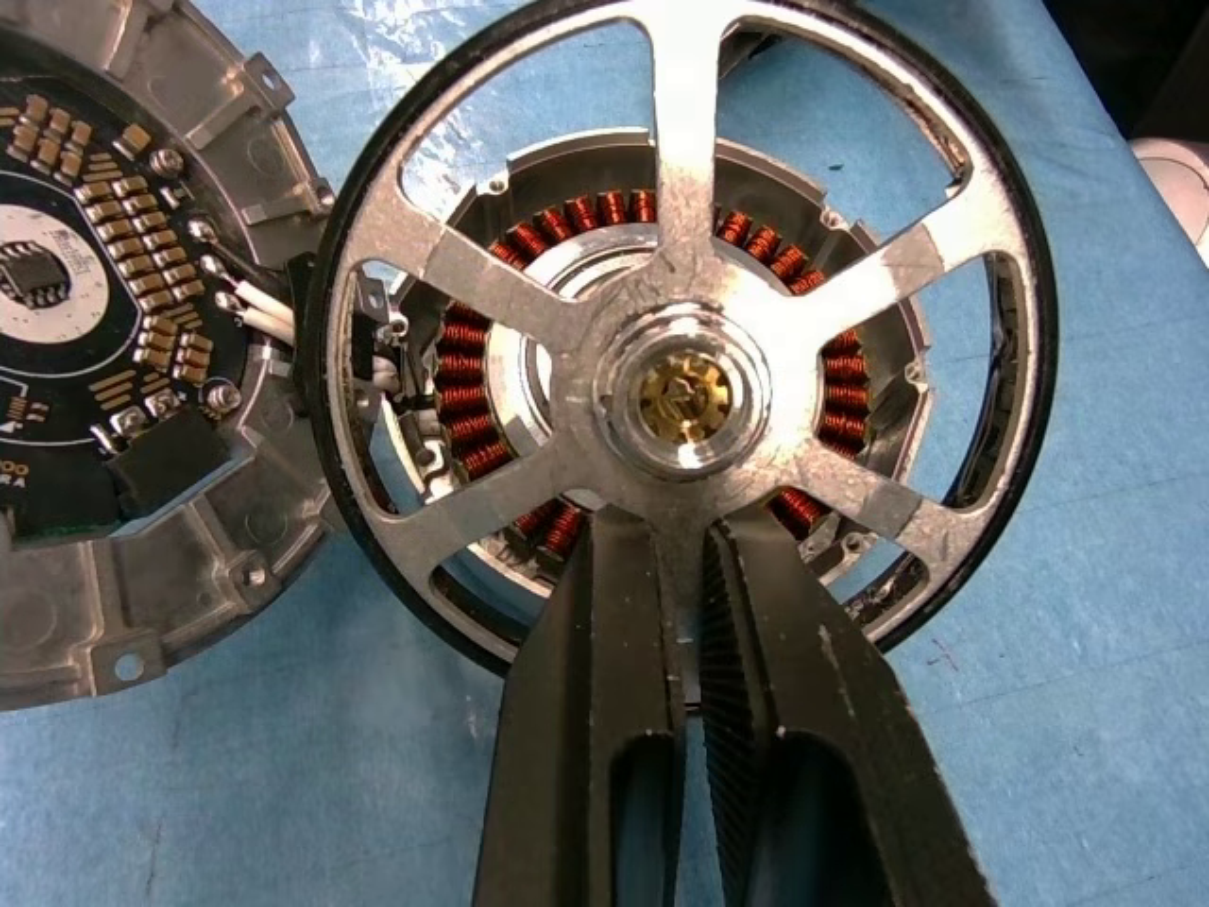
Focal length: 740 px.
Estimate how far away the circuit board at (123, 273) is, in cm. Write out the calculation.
Physical size ≈ 5.5 cm
Opposite edges: (123, 95), (123, 520)
Size in the image = 520 − 95 = 425 px
Depth = focal length × physical size ÷ size in the image = 740 × 5.5 ÷ 425 = 9.6 cm
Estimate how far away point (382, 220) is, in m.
0.082
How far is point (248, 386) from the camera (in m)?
0.102
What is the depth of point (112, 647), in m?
0.078
